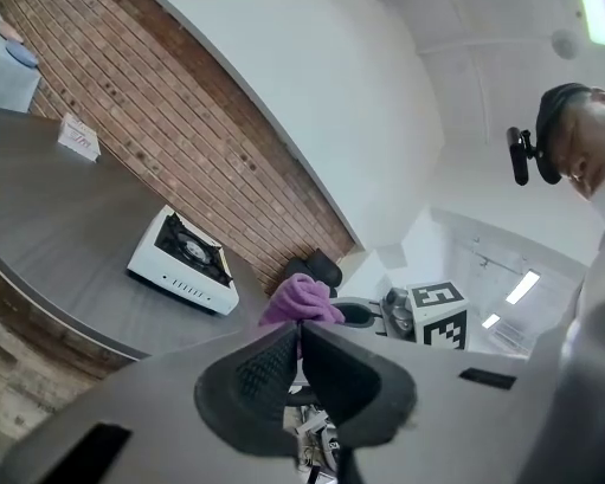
Q: How far away does point x=332, y=344 sit from the point where this was shot? Tell me briefly.
A: It's about 80 mm away.
Q: Find the distance between the stove near x=184, y=263 and the camera. Tell me briefly.
A: It's about 356 mm away.
Q: I'm checking: point x=287, y=184 further than 2000 mm from the camera?
A: no
Q: What's the z-distance of point x=257, y=182 from the camera? Tell me briefly.
A: I'd estimate 975 mm.
Q: Please estimate how far point x=362, y=114 lies from the stove near x=184, y=263. Tell me briefly.
A: approx 1256 mm
Q: At what distance from the camera does point x=362, y=114 appear? Tell me briefly.
A: Its depth is about 972 mm.
